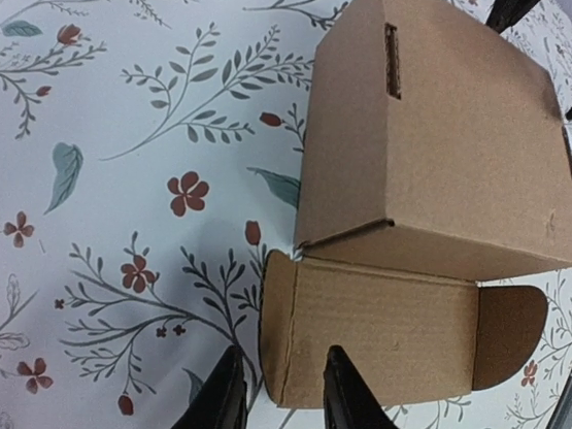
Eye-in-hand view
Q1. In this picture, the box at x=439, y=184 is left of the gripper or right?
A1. Right.

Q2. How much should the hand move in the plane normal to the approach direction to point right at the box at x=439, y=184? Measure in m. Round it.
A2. Right by 0.04 meters and up by 0.05 meters.

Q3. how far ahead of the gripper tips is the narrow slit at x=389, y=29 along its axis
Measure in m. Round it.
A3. Approximately 0.05 meters.

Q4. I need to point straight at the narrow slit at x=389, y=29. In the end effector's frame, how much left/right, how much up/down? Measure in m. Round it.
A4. Right by 0.03 meters and up by 0.09 meters.

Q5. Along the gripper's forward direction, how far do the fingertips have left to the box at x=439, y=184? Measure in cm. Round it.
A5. Approximately 2 centimeters.

